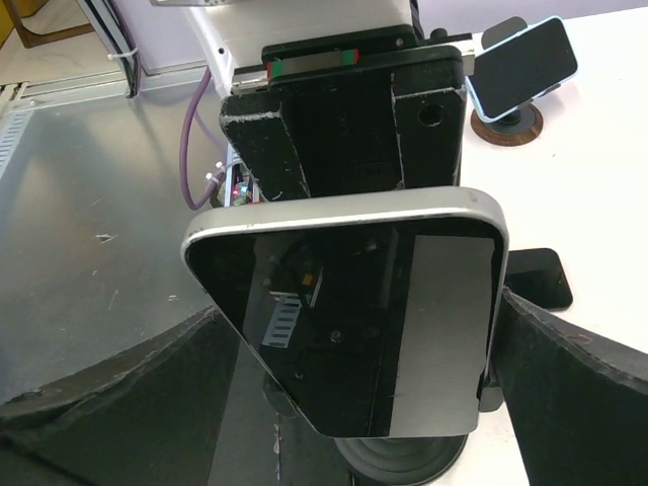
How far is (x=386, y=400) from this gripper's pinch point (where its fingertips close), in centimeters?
4.1

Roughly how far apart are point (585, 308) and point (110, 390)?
43.9 centimetres

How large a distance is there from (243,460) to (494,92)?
455mm

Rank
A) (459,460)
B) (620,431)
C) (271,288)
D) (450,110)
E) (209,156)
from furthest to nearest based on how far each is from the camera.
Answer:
(209,156), (459,460), (450,110), (271,288), (620,431)

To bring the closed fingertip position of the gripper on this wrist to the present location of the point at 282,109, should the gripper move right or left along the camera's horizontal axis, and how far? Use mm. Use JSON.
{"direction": "left", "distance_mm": 25}

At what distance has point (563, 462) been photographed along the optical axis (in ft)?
0.279

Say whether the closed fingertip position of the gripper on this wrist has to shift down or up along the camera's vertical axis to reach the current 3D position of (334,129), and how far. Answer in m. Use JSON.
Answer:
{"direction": "up", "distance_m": 0.058}

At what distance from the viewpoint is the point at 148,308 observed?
0.493m

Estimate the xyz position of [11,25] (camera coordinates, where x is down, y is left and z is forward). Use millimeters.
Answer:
(-1184, 1693, 2548)

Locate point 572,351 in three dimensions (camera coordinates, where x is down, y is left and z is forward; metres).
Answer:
(0.023, -0.053, 0.088)

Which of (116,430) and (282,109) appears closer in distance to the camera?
(116,430)

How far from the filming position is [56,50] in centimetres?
234.6

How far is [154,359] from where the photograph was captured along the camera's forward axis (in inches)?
3.74

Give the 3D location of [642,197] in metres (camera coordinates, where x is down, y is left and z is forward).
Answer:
(-0.052, -0.365, 0.466)

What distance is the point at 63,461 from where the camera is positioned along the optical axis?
64 mm

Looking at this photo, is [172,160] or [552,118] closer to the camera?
[552,118]

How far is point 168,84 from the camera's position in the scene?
743mm

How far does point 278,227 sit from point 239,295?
2.8 centimetres

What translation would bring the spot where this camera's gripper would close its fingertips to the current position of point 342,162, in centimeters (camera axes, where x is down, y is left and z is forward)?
(-4.8, 0.6, 1.1)

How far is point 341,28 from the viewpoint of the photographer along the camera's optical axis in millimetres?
135

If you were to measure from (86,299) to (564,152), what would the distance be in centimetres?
59.6

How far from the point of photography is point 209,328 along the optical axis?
4.75 inches

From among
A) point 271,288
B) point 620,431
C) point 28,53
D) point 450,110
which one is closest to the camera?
point 620,431

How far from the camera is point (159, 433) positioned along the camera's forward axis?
92 millimetres

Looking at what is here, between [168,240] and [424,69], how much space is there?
0.474 m

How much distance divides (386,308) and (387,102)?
0.223 feet

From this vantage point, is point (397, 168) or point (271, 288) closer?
point (271, 288)
